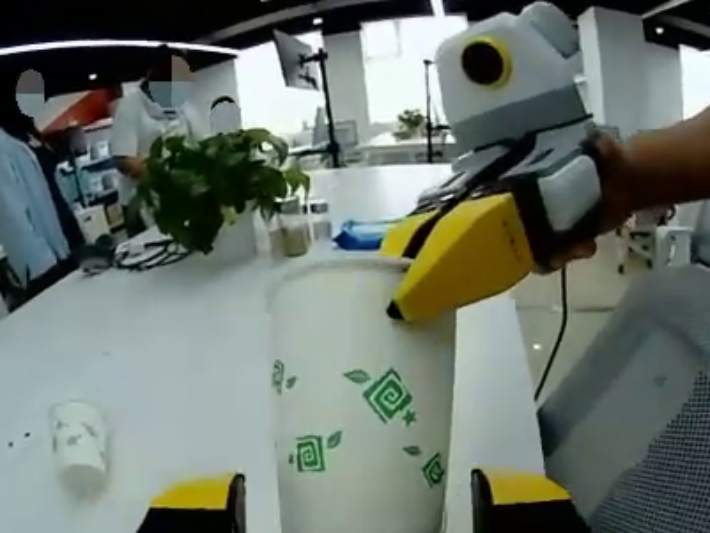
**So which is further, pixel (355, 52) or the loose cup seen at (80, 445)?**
Pixel (355, 52)

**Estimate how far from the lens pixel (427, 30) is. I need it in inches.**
Roughly 189in

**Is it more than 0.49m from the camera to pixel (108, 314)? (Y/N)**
Y

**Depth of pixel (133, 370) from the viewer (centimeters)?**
Roughly 45cm

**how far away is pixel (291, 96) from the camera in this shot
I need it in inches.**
Roughly 212in

